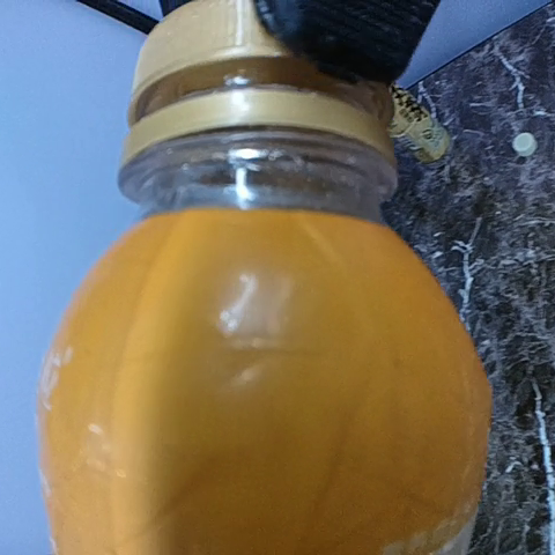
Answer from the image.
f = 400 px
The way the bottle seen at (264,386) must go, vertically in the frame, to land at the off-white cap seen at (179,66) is up.
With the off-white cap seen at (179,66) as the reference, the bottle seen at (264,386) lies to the right in the picture.
